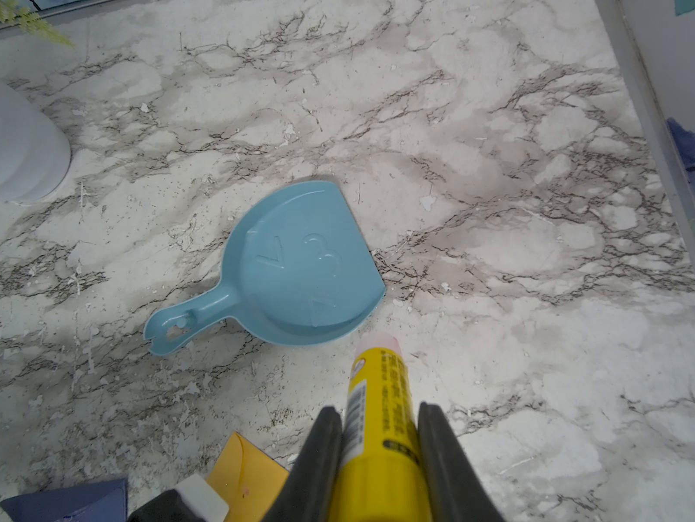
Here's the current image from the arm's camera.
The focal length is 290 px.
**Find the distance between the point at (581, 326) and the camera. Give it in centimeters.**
About 23.7 cm.

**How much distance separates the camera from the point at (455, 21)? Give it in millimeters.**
About 312 mm.

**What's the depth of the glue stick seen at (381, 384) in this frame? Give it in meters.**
About 0.089 m.

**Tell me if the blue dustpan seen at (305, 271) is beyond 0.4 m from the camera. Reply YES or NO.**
NO.

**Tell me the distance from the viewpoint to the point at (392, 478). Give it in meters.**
About 0.061 m.

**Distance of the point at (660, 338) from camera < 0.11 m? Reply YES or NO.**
NO.

